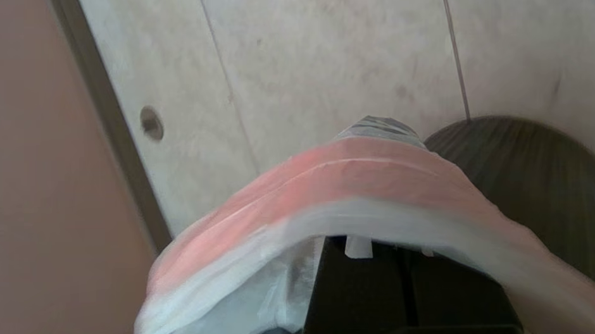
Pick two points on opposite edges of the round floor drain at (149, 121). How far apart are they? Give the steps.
Actual size ≈ 5.9 cm
Edge pixels: (143, 107), (159, 140)
Size in pixels = √((159 - 143)² + (140 - 107)²) = 37 px
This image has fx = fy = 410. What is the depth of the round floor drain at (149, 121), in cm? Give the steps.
Depth = focal length × actual size / size in pixels = 410 × 5.9 / 37 = 65.4 cm
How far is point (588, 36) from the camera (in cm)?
28.2
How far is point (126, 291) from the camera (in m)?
0.722
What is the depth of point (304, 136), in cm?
47.2
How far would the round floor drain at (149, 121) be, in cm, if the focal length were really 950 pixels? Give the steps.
Depth = focal length × actual size / size in pixels = 950 × 5.9 / 37 = 151.5 cm
